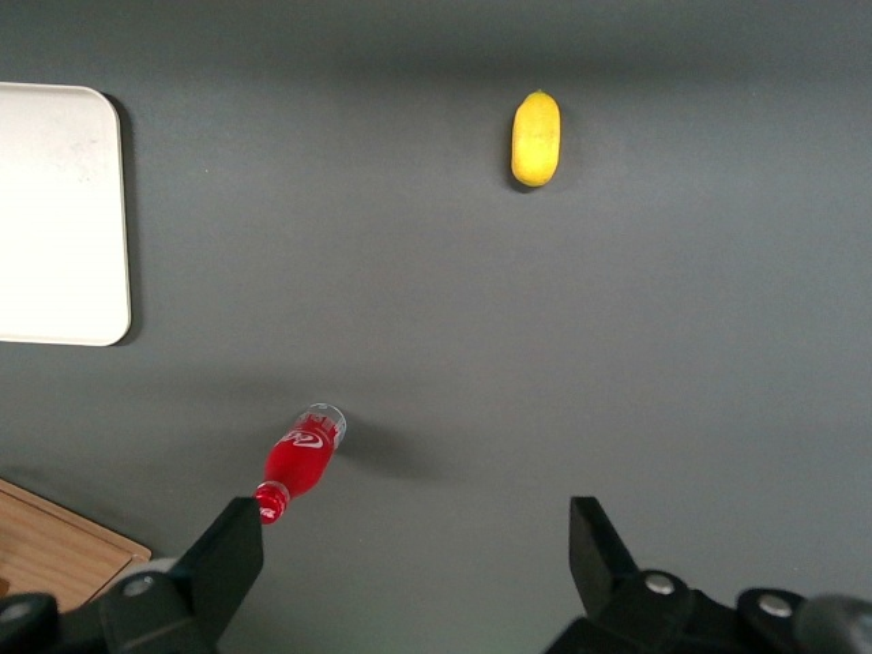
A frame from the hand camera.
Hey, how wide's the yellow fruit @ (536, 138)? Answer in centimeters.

4.7 cm

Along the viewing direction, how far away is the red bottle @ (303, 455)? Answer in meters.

0.480 m

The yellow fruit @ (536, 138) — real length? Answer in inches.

3.6 in

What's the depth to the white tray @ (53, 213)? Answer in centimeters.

55.9 cm

